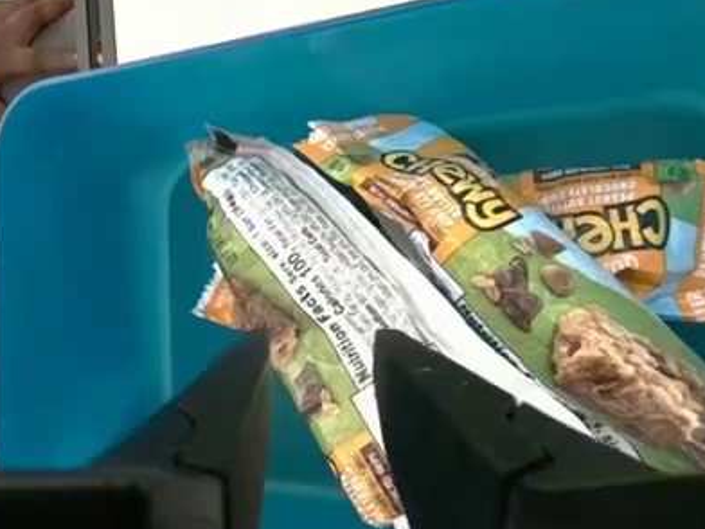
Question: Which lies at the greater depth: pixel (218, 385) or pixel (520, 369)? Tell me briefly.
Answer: Comparing pixel (520, 369) and pixel (218, 385), the more distant object is pixel (520, 369).

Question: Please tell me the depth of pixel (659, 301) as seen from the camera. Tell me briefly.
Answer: The depth of pixel (659, 301) is 13.6 cm.

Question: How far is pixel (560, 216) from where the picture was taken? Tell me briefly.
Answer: From the viewpoint of this photo, pixel (560, 216) is 14.4 cm away.

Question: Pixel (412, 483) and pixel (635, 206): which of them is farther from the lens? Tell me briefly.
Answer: Of pixel (412, 483) and pixel (635, 206), the one farther from the camera is pixel (635, 206).

